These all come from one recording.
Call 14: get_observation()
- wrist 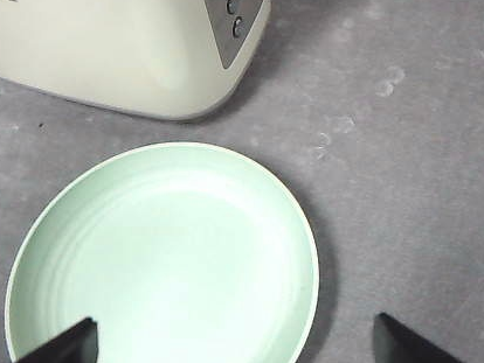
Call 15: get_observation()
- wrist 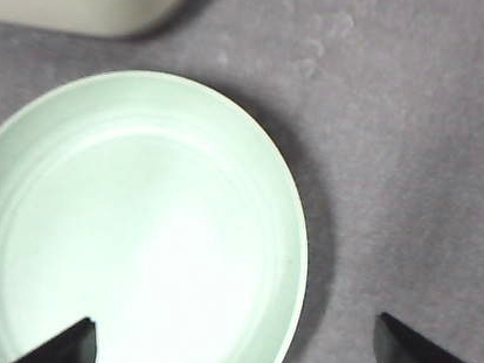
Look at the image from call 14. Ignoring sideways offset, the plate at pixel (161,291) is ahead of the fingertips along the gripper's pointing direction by 20 cm.
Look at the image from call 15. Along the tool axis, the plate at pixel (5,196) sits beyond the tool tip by 17 cm.
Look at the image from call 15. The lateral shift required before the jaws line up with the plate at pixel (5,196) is 13 cm left.
